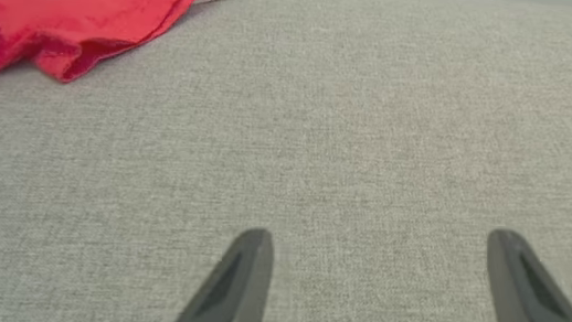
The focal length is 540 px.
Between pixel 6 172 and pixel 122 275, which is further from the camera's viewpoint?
pixel 6 172

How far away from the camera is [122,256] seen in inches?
7.36

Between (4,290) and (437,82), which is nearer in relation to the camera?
(4,290)

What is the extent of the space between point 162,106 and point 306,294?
12.2 cm

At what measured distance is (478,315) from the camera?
0.17 metres

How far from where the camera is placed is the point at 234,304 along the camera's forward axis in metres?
0.08

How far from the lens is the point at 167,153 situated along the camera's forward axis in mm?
228

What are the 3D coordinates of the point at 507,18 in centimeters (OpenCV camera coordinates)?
(15.1, -9.8, 36.0)

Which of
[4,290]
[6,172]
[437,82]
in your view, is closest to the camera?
[4,290]

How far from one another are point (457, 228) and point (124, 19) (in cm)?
21.3

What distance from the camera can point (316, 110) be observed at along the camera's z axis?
9.97 inches

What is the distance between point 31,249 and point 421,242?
0.13 meters

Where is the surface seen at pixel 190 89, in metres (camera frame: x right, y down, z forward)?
(-0.044, -0.033, 0.265)

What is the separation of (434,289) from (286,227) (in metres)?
0.06

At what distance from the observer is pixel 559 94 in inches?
10.61

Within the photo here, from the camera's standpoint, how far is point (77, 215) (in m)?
0.20

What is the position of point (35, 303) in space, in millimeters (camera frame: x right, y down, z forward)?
(-77, 45, 174)

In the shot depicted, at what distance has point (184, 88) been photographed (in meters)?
0.27

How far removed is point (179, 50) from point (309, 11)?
0.312ft

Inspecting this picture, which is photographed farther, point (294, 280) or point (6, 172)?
point (6, 172)

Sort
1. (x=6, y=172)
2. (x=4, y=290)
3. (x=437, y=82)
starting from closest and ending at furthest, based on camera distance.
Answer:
(x=4, y=290) → (x=6, y=172) → (x=437, y=82)

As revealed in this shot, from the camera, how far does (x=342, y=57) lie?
29.5 cm

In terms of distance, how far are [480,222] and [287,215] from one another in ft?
0.24
